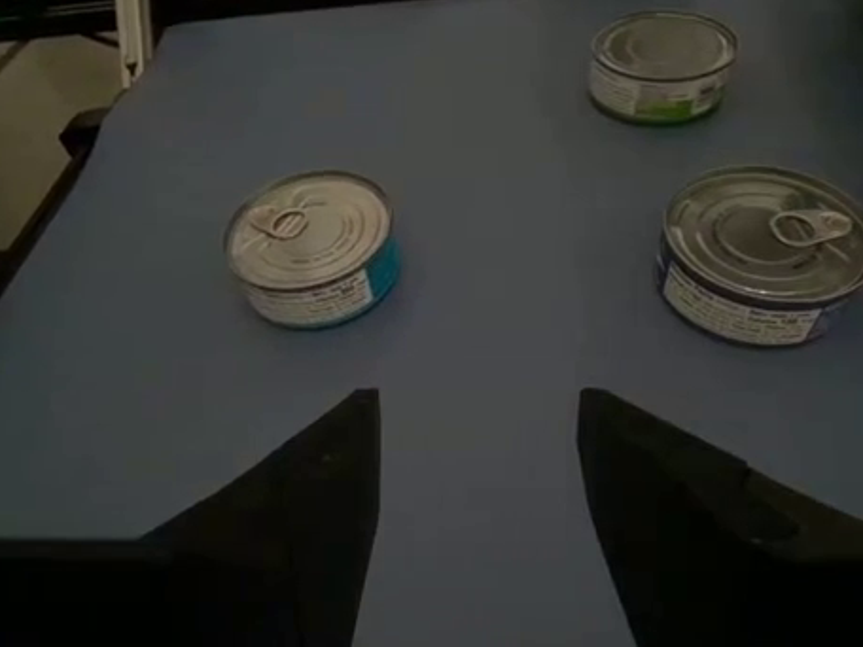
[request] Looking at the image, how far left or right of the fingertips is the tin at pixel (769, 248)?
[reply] It's 13.7cm right.
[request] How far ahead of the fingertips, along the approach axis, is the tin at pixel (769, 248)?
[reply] I'd say 15.4cm.
